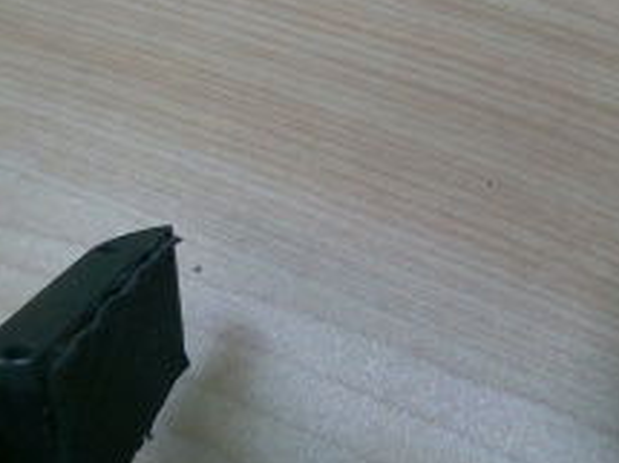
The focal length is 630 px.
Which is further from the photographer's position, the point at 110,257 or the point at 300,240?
the point at 300,240

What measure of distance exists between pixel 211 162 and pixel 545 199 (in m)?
0.07

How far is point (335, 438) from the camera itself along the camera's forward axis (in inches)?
3.91

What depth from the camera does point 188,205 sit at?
12.3 centimetres

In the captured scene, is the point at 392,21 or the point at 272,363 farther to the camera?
the point at 392,21

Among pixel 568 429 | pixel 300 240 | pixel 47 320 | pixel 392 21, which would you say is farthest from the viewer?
pixel 392 21

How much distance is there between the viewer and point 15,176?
0.434 ft

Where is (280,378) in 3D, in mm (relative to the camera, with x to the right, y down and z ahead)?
(-4, 24, 105)

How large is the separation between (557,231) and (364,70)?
0.05 metres

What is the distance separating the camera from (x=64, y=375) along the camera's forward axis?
0.211ft

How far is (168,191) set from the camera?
125 mm

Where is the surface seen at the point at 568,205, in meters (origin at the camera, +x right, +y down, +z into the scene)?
(0.048, -0.005, 0.111)

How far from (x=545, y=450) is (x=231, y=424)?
50mm

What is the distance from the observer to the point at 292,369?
10.6 cm

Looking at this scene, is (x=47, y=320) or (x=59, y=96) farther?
(x=59, y=96)

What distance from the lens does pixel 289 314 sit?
110mm

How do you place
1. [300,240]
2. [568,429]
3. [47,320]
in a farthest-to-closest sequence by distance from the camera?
1. [300,240]
2. [568,429]
3. [47,320]

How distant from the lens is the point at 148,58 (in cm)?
14.2

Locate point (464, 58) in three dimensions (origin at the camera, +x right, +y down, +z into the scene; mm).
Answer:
(33, -37, 129)

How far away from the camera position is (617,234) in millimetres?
107

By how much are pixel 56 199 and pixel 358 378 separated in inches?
2.74

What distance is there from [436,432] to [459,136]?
2.22 inches

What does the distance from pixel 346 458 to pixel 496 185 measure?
0.182 ft
